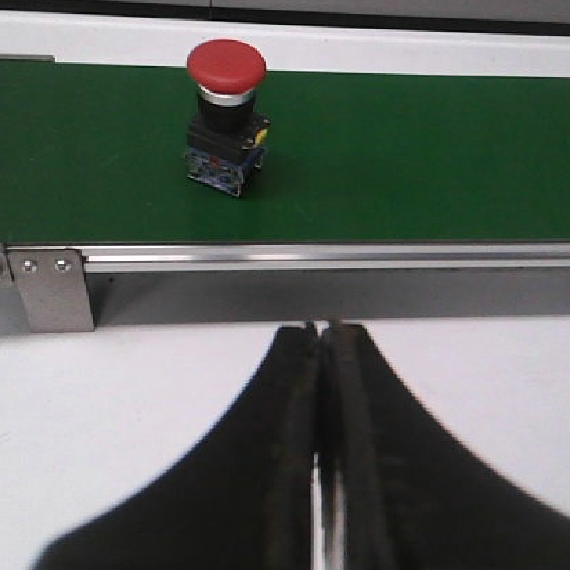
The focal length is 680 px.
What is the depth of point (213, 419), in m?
0.351
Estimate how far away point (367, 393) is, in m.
0.091
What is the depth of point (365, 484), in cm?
7.2
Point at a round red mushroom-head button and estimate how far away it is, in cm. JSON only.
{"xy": [227, 65], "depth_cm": 31.6}
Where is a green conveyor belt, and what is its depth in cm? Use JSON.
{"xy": [8, 151], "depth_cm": 36.9}
